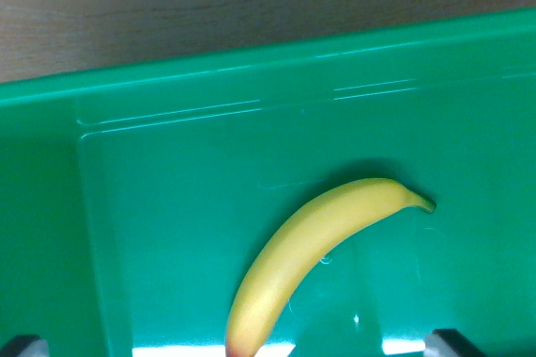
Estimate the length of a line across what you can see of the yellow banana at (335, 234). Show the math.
Real size ≈ 15.4 cm
Opposite edges: (228, 321), (399, 183)
Size in the image = √((399 − 228)² + (321 − 183)²) = 220 px
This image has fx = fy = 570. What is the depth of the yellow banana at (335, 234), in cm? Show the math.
Depth = focal length × real size ÷ size in the image = 570 × 15.4 ÷ 220 = 39.9 cm
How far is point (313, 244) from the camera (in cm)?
39.0
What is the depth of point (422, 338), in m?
0.425
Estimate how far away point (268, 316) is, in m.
0.399
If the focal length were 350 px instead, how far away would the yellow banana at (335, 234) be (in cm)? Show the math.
Depth = focal length × real size ÷ size in the image = 350 × 15.4 ÷ 220 = 24.5 cm
